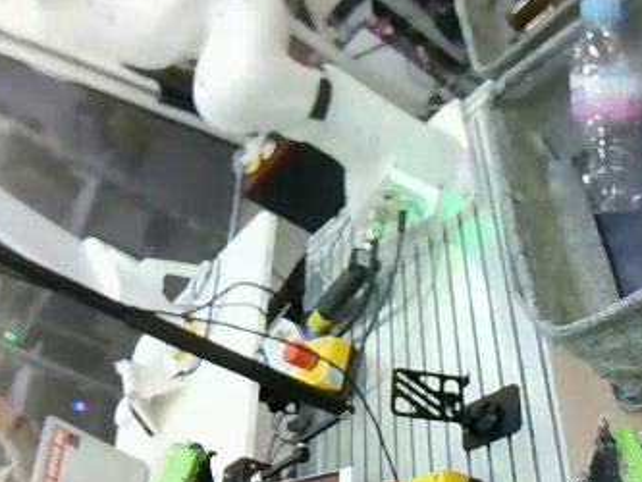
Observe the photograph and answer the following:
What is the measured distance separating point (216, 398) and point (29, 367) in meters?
2.342

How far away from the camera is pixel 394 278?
1.039 m

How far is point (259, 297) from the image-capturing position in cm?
117.3

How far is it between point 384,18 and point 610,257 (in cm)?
236.0

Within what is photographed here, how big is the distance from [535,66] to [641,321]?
0.288 m

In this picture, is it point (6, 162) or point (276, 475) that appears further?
point (6, 162)

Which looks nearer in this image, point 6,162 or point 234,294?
point 234,294

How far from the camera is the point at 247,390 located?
1.077m

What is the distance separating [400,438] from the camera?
86.4 cm

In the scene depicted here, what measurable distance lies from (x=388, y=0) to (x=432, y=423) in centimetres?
216.6

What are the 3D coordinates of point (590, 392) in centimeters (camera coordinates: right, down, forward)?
(19.7, 11.0, 48.0)

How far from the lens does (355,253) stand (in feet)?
3.514

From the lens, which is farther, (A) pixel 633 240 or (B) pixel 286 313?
(B) pixel 286 313

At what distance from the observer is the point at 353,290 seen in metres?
1.072

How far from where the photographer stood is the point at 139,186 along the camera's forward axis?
12.709 ft

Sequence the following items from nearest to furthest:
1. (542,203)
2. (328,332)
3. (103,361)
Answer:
(542,203) < (328,332) < (103,361)

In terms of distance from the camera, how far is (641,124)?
1.806ft

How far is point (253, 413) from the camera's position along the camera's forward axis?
1046mm

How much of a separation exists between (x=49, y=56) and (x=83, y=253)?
114.74 inches

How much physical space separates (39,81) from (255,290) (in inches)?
119.44

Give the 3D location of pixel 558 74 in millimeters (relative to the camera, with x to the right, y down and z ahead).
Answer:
(202, -147, 572)

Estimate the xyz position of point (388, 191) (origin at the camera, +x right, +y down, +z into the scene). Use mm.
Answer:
(97, -72, 1016)

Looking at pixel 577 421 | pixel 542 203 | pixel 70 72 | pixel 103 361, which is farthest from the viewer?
pixel 70 72
